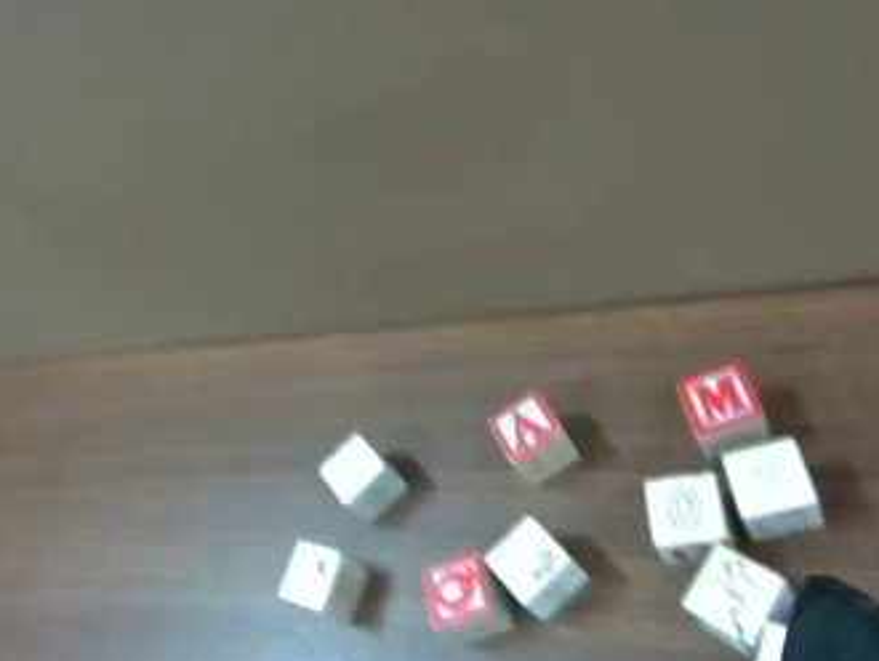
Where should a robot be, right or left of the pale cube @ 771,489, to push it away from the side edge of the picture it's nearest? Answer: Right.
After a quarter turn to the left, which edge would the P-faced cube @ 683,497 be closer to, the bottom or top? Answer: Top.
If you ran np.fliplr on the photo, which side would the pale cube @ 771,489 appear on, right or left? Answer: Left.
